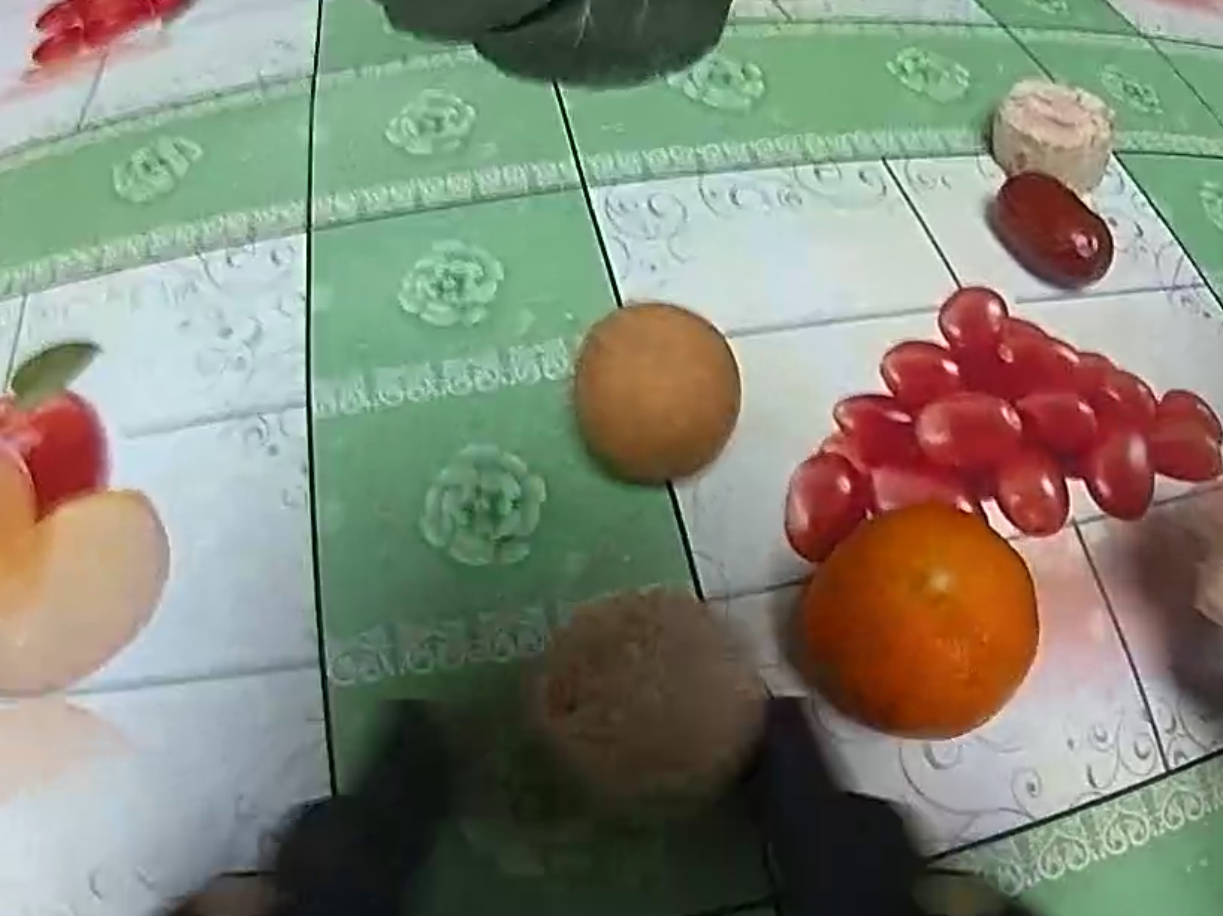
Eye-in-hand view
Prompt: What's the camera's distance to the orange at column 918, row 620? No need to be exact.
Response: Approximately 11 centimetres.

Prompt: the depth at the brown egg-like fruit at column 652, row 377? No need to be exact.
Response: Approximately 13 centimetres.

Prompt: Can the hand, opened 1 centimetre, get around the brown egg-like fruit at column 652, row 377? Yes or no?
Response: No.

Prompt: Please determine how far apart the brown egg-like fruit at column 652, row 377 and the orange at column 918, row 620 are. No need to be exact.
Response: Approximately 5 centimetres.

